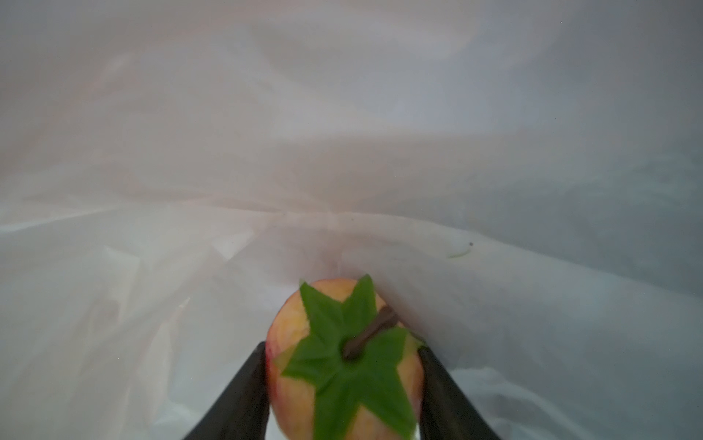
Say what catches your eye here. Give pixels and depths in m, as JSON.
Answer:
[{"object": "pinkish fruit", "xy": [342, 380], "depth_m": 0.067}]

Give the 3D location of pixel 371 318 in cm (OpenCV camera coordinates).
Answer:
(0.9, 3.1, 7.8)

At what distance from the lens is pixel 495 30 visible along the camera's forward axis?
66mm

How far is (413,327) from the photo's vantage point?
0.312 ft

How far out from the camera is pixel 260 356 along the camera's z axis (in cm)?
8.3

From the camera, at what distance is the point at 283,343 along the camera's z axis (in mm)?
75

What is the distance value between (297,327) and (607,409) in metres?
0.087

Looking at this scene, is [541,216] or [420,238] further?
[420,238]

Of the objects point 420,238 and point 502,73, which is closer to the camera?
point 502,73

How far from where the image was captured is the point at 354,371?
6.8 cm

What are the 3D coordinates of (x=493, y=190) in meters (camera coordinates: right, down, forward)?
(0.044, -0.006, 0.072)

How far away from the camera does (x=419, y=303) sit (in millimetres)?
92

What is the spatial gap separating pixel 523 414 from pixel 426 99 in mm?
99

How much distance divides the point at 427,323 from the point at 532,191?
5.4cm

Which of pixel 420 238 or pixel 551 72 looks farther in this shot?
pixel 420 238

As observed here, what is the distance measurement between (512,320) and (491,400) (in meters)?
0.030

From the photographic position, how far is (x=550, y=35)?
0.060m

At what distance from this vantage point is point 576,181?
6.1 centimetres
